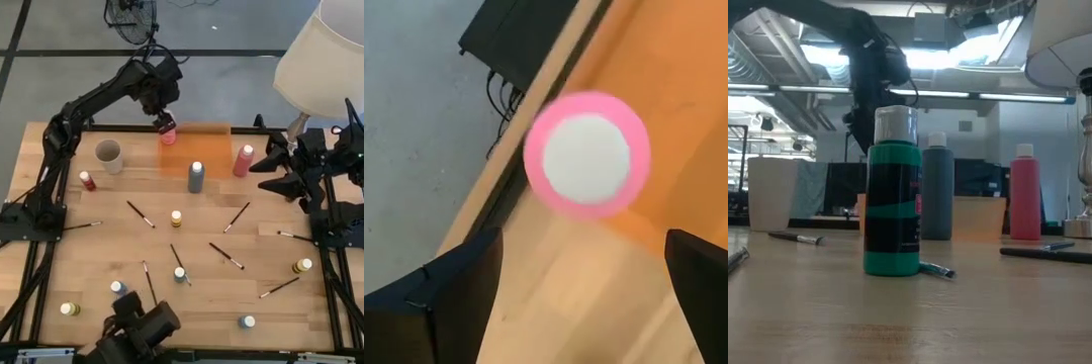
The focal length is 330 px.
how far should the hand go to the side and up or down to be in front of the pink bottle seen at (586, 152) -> 0.0 centimetres to the right, 3.0 centimetres up
